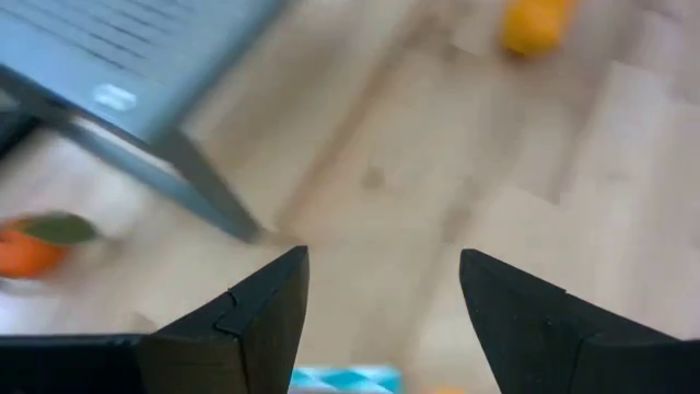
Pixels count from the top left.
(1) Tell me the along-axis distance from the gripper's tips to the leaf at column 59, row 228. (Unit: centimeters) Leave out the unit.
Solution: 12.1
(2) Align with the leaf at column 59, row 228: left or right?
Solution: left
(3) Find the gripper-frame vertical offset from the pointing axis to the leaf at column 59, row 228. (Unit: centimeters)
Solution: 4.4 down
